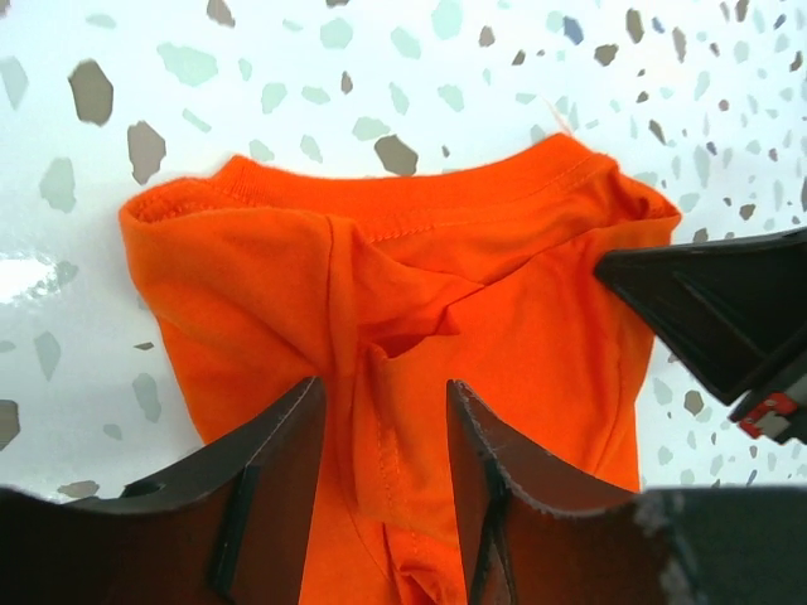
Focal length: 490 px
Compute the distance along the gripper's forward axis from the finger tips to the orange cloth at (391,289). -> 49 millimeters
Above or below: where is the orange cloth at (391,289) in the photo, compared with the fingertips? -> above
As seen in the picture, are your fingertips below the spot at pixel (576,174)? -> yes
